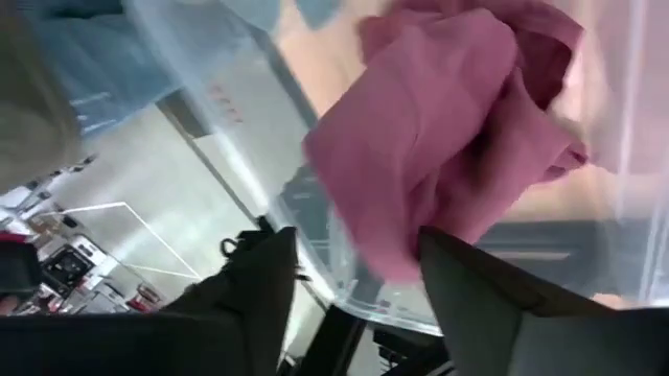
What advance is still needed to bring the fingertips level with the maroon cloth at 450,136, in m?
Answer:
Still 0.044m.
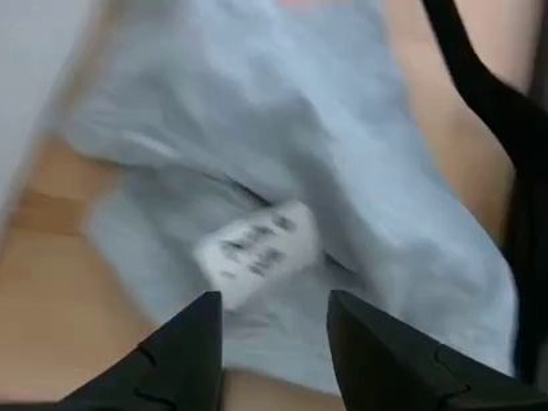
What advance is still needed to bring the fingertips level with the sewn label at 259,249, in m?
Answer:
Still 0.074m.
